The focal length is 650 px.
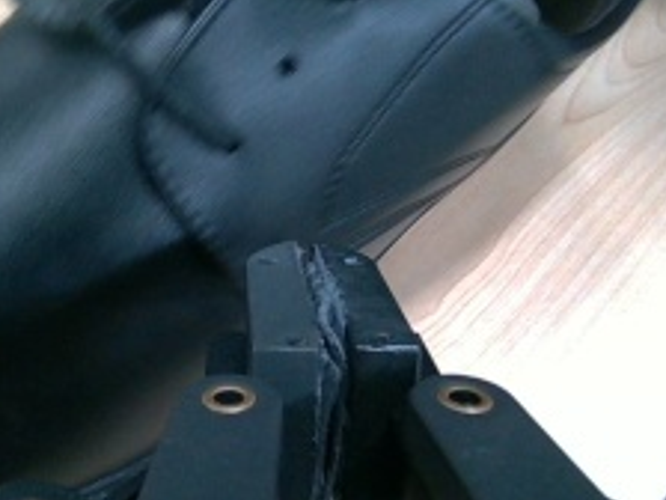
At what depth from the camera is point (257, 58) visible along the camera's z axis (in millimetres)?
96

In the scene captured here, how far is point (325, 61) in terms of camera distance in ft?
0.322

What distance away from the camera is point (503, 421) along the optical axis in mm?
71

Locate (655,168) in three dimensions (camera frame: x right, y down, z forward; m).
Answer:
(0.118, -0.030, 0.259)

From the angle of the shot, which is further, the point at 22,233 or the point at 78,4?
the point at 22,233

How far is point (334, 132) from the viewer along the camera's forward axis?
102mm

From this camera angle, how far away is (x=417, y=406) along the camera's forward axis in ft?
0.239

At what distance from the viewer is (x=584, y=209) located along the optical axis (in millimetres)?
240

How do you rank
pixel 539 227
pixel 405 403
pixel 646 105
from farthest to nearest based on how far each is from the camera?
pixel 646 105 > pixel 539 227 > pixel 405 403

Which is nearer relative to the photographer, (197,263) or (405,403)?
(405,403)

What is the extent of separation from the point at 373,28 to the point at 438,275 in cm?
12.1

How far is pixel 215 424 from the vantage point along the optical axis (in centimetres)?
6.7

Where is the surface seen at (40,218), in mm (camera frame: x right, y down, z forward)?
(-54, -6, 113)

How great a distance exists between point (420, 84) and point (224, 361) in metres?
0.052

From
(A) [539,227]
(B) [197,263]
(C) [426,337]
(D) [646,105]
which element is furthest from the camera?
(D) [646,105]

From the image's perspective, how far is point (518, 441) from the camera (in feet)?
0.222

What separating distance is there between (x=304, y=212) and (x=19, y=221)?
0.053m

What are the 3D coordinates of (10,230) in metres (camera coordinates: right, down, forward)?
(-0.060, -0.004, 0.112)

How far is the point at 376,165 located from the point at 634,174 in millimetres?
175

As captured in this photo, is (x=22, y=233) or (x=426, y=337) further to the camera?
(x=426, y=337)

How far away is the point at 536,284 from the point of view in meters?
0.220

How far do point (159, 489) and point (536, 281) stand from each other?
0.183 metres

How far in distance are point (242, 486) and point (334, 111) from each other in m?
0.061
